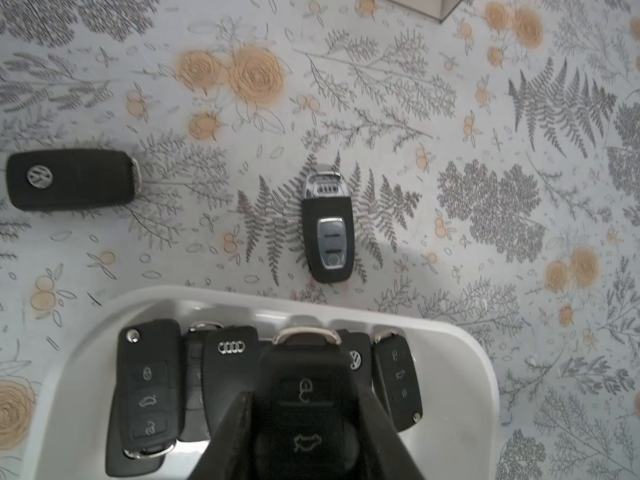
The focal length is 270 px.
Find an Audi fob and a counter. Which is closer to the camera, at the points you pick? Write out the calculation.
Audi fob: pixel (327, 236), depth ≈ 20.4 cm
Counter: pixel (497, 126), depth ≈ 26.9 cm
Depths: 20.4 < 26.9
Answer: Audi fob
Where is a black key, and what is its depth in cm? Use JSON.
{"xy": [302, 363], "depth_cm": 8.4}
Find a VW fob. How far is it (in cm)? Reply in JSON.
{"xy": [70, 179], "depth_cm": 16.5}
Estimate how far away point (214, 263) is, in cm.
19.8
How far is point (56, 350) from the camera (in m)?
0.173
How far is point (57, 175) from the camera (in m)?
0.164
